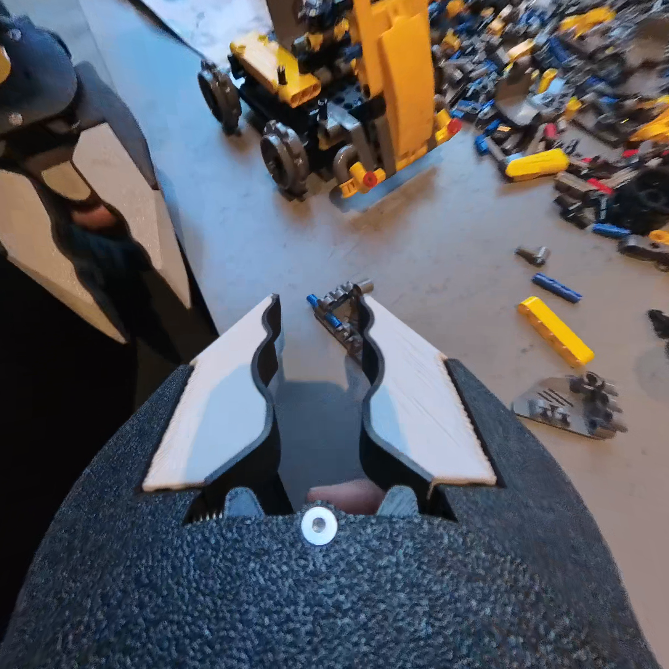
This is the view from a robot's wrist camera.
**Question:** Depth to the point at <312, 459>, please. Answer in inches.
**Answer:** 5.6 in

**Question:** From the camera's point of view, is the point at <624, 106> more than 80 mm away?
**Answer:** yes

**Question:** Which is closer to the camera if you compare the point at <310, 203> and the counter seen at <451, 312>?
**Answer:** the counter seen at <451, 312>

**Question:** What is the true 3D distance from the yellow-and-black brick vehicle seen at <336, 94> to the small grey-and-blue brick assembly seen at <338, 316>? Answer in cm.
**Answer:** 14.2 cm

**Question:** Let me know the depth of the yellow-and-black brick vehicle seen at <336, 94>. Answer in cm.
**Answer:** 19.0 cm

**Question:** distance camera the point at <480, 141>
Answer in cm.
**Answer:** 20.4 cm

